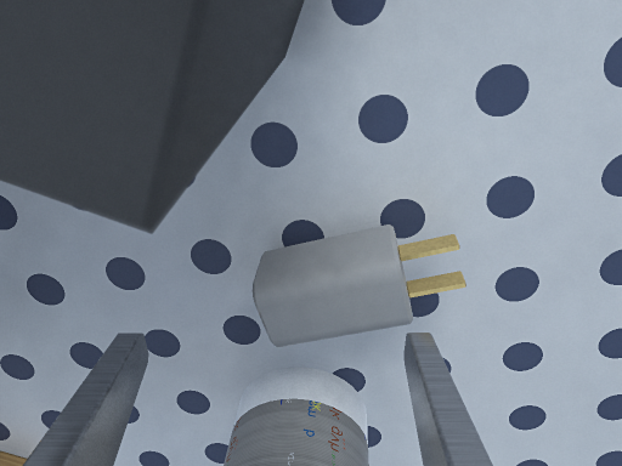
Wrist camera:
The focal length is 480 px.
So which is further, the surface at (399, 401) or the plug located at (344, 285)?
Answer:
That's the surface at (399, 401).
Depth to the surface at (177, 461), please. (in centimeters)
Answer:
About 20.7 cm.
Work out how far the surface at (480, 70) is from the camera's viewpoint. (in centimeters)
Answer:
Close to 12.1 cm.
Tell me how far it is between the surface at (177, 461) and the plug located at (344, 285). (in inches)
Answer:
About 5.3 in.
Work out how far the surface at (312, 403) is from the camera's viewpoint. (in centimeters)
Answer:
Roughly 16.0 cm from the viewpoint.
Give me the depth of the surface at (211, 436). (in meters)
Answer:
It's roughly 0.197 m from the lens.
